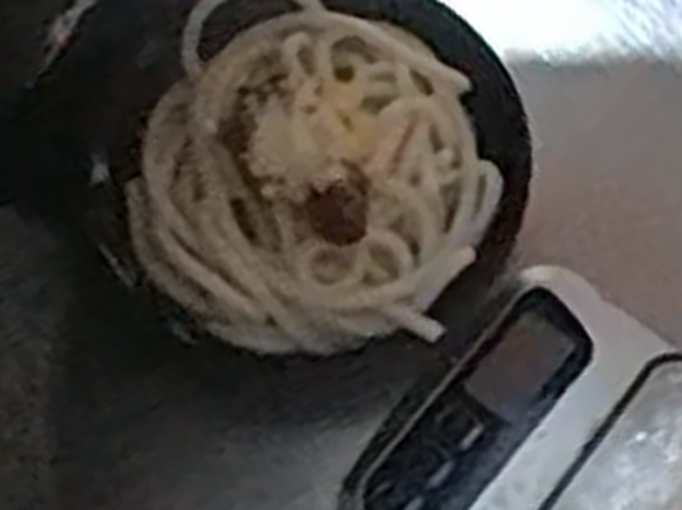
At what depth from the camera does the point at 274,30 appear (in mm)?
600

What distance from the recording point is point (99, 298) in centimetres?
60.6

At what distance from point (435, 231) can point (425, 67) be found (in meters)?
0.070

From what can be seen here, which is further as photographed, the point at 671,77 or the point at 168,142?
the point at 671,77

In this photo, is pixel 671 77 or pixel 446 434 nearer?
pixel 446 434

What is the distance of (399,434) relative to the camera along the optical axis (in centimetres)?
58.0

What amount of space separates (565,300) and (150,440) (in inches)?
6.95

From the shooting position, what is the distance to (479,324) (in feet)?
1.994

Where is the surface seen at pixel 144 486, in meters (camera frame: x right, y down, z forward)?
(-0.079, 0.093, 0.587)

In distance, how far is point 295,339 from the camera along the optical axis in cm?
56.5

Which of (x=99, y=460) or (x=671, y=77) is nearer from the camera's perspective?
(x=99, y=460)

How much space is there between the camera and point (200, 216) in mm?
565

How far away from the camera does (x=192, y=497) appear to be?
0.588 meters

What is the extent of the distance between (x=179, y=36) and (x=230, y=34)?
21 millimetres

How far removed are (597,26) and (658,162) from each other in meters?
0.066

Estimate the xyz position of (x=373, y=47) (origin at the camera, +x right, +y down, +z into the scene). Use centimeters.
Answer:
(1.3, -8.3, 59.4)

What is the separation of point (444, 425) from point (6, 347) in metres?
0.180

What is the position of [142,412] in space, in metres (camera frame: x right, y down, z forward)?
(-0.081, 0.064, 0.597)

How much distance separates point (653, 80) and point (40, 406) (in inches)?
11.78

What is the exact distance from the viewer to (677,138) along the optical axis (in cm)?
65.0

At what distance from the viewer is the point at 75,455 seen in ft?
1.927
